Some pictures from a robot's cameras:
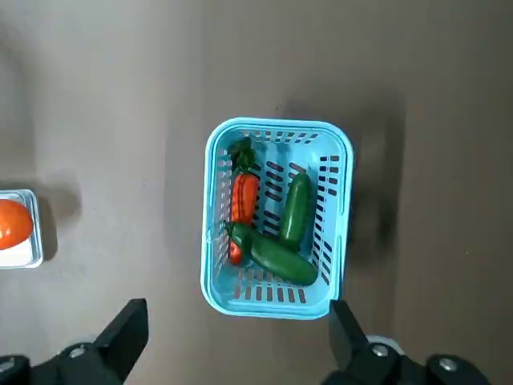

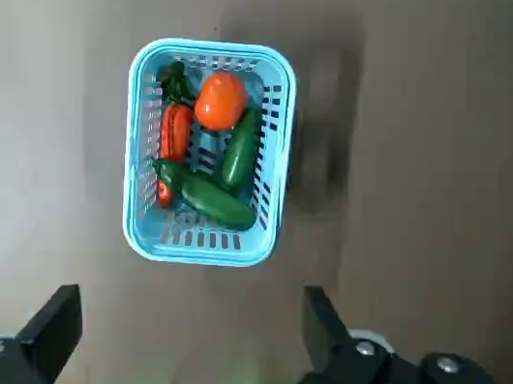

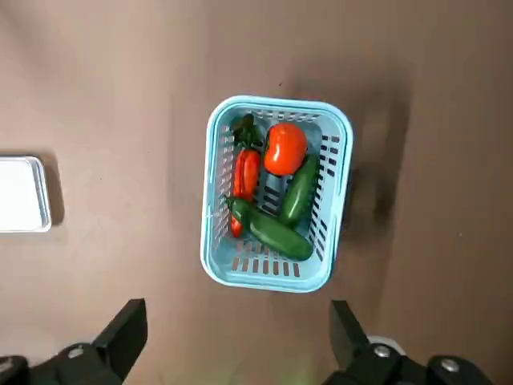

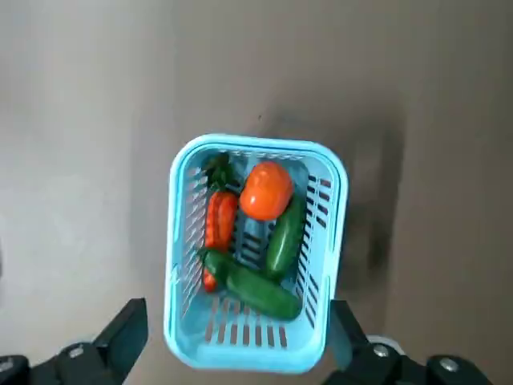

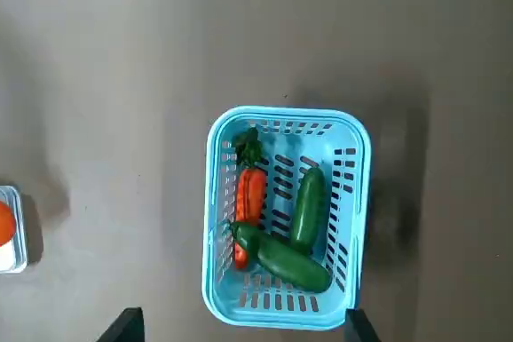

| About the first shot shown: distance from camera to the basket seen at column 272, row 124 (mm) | 411 |
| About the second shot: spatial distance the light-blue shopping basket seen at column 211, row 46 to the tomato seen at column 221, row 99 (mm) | 96 |
